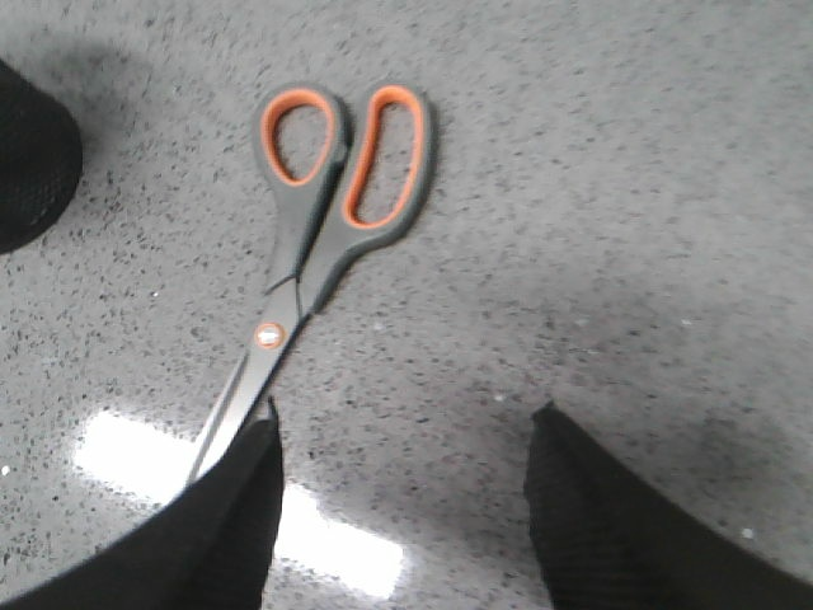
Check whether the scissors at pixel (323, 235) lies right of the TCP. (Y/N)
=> N
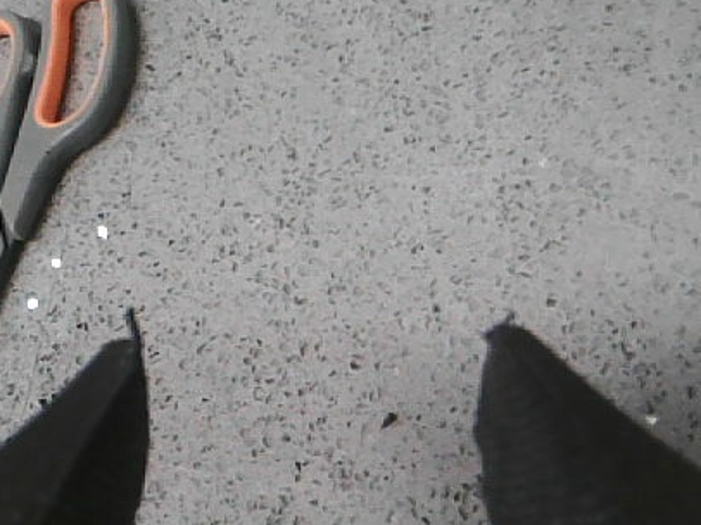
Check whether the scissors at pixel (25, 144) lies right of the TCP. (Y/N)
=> N
